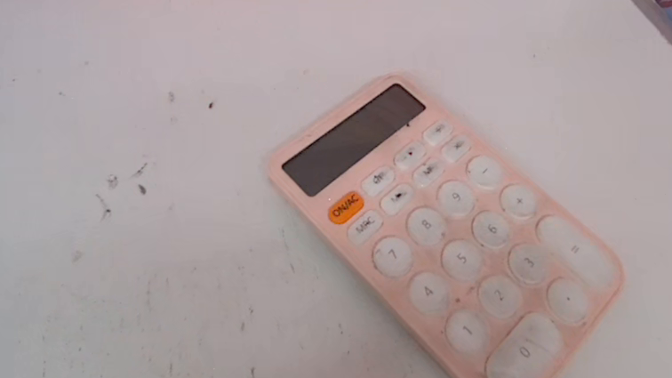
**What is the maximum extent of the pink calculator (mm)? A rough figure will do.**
146

